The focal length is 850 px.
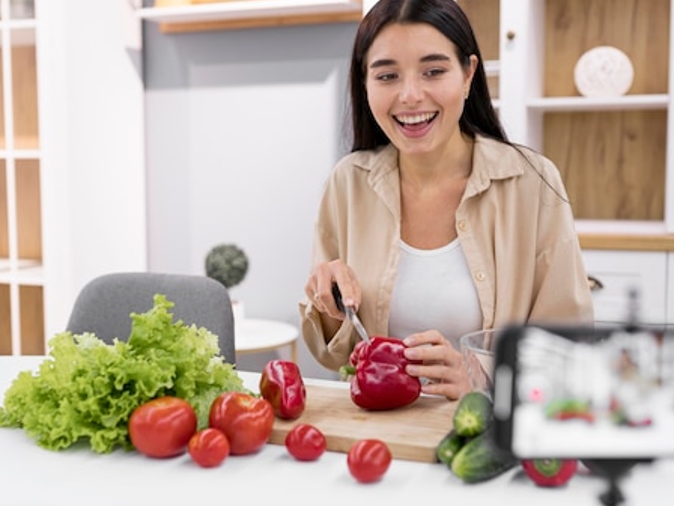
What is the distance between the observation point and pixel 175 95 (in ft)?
11.3

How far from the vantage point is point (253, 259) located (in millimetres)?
3386

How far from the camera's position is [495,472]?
970 mm

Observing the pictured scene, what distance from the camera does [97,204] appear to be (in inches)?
128

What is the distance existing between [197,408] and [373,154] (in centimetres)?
92

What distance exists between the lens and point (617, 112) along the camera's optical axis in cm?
292

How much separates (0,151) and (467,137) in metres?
2.04

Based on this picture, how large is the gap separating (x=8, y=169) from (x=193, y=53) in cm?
85

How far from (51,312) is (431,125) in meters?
1.97

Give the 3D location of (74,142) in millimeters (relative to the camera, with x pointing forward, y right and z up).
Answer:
(3123, -965, 407)

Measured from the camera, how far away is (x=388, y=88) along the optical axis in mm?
1698

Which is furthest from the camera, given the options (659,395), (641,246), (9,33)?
(9,33)

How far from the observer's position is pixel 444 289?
68.1 inches

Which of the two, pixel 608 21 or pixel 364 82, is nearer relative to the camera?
pixel 364 82

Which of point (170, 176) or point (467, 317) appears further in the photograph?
point (170, 176)

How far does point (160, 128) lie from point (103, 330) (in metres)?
1.76

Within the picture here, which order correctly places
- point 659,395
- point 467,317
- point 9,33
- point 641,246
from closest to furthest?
1. point 659,395
2. point 467,317
3. point 641,246
4. point 9,33

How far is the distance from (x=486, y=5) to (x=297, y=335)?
130 cm

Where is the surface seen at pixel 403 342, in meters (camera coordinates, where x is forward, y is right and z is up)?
(1.27, 0.10, -0.13)

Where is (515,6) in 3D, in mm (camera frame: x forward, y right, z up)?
(2708, 569, 786)

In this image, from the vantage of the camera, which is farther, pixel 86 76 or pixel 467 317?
pixel 86 76

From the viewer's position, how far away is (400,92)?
66.1 inches

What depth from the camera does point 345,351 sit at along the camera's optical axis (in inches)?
69.9
